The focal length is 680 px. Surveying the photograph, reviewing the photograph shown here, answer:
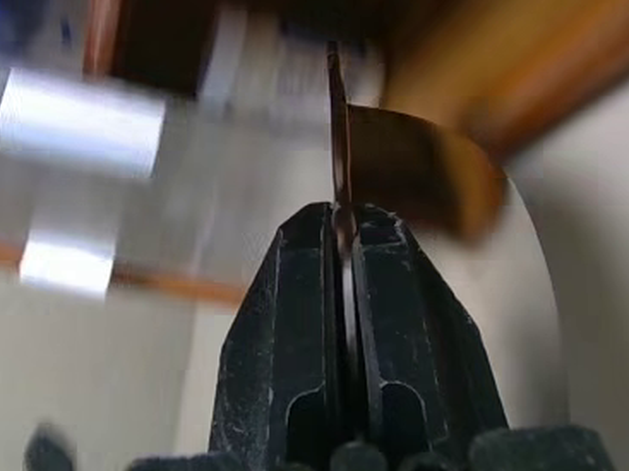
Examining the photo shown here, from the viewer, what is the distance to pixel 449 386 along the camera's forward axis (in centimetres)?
7.3

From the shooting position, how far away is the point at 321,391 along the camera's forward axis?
2.81 inches

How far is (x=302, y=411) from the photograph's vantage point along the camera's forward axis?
0.233ft

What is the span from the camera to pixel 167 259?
1.369 ft

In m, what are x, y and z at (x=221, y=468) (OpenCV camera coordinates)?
(-0.008, 0.021, 0.063)

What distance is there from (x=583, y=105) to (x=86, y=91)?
0.179 metres

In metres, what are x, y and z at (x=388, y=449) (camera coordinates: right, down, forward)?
(0.007, 0.022, 0.072)

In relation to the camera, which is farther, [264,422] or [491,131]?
[491,131]

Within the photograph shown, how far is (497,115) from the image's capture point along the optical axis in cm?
23.8

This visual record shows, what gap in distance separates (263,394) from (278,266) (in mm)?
22

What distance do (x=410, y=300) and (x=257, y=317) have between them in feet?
0.061

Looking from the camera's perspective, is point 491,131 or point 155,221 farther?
point 155,221

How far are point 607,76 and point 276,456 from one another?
17.0cm

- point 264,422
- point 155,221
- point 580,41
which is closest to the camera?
point 264,422

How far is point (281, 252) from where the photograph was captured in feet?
0.306

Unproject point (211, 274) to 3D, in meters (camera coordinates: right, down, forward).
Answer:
(-0.066, 0.025, 0.433)

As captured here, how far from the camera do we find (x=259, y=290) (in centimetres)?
8.8

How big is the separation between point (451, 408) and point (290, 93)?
0.717 ft

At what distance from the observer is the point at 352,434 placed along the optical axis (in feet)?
0.245

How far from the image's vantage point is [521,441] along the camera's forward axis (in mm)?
64

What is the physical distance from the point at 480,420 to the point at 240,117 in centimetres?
21.2

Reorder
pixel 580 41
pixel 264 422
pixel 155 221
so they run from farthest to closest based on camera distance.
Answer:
1. pixel 155 221
2. pixel 580 41
3. pixel 264 422
